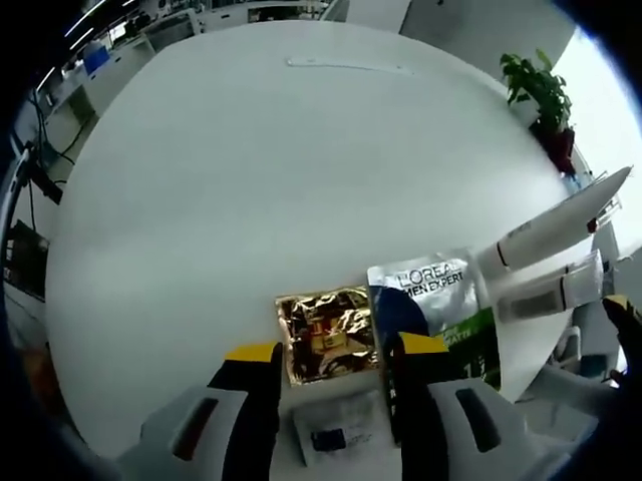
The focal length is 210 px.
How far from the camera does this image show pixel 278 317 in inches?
5.37

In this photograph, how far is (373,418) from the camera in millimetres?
114

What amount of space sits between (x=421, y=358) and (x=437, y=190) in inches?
7.14

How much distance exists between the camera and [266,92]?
229 millimetres

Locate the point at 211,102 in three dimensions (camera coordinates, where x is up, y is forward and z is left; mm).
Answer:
(188, 214, 156)

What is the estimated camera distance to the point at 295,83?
24.5 centimetres

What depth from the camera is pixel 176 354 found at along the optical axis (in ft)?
0.369

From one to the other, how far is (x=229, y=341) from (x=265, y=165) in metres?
0.150

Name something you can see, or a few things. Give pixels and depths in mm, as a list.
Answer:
- crumpled gold foil sachet (326, 334): 135 mm

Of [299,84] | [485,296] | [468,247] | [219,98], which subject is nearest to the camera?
[485,296]

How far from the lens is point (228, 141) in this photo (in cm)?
18.8

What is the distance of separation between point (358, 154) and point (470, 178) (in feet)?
0.508

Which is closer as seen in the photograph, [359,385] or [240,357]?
[240,357]

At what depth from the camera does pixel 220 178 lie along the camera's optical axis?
170 millimetres

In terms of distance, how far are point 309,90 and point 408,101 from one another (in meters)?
0.157

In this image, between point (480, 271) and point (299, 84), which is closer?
point (480, 271)

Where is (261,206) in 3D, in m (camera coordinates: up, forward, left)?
(0.027, 0.165, 0.052)

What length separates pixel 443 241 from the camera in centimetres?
17.6
